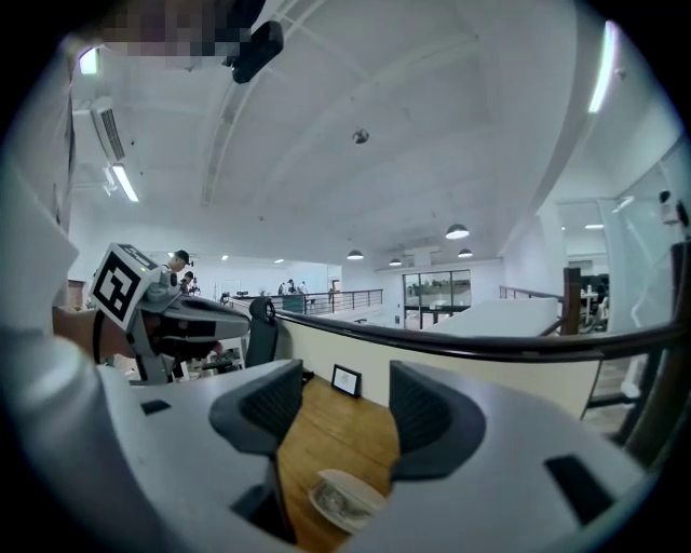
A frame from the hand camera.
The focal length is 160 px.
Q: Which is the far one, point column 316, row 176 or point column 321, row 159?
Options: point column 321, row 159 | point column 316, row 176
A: point column 316, row 176
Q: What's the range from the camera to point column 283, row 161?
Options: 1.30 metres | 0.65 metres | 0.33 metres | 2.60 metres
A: 2.60 metres
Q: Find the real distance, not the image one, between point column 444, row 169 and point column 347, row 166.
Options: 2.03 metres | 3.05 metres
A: 2.03 metres
